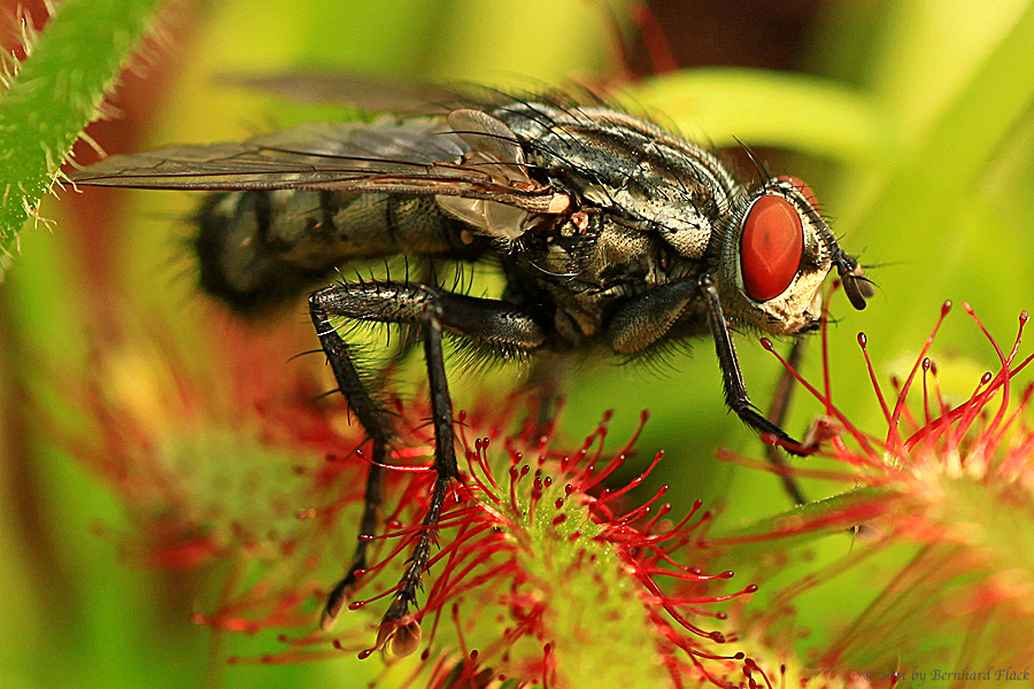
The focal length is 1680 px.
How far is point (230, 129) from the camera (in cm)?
3.5
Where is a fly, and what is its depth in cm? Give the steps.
Pixel: (519, 214)
Opposite edges: (77, 179), (858, 265)
Size in the image = √((858 - 77)² + (265 - 179)²) = 786 px
Physical size ≈ 1.2 cm
Distance from the camera = focal length · physical size / size in the image = 1680 · 1.2 / 786 = 2.6 cm
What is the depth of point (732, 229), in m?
0.025
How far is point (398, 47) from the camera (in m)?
0.036
